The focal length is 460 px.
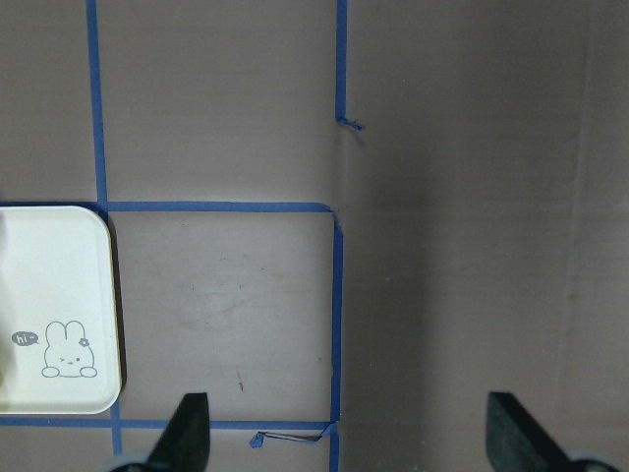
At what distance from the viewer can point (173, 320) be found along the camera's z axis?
481 millimetres

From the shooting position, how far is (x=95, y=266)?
18.50 inches

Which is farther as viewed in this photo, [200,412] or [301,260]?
[301,260]

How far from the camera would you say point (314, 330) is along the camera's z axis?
18.96 inches

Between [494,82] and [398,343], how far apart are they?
11.03 inches

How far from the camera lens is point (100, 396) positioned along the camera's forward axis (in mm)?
492

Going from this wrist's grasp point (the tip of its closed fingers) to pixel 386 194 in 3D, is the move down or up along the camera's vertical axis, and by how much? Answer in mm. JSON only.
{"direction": "up", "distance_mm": 102}

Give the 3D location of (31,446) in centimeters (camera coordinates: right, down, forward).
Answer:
(-31.7, 23.2, 50.3)

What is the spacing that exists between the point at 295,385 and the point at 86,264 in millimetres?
252

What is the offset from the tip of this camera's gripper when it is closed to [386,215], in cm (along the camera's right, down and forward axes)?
(5.8, -8.0, 30.3)

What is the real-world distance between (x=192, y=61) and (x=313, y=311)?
0.907 feet

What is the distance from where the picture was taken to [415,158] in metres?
0.454

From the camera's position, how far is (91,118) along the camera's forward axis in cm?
45.0

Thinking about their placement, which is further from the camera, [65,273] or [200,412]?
[65,273]

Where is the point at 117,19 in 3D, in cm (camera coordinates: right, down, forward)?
(-19.1, -21.0, 43.6)

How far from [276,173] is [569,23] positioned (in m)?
0.316

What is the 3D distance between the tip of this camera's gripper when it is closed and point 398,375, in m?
0.348

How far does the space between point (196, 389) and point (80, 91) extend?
32.7 centimetres

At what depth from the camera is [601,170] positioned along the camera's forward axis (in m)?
0.456

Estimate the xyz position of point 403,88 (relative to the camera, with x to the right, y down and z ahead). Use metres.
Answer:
(0.084, -0.146, 0.444)

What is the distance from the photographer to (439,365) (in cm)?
48.7

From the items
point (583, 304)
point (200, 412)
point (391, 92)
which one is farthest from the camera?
point (583, 304)

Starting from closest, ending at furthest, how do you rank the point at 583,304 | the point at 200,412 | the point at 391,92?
the point at 200,412 < the point at 391,92 < the point at 583,304

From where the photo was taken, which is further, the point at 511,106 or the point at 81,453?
the point at 81,453

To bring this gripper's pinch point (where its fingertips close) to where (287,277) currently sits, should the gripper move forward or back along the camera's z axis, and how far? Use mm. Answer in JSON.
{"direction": "forward", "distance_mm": 313}

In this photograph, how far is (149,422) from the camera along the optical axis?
49.8 cm

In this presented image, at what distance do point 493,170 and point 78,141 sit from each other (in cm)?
41.5
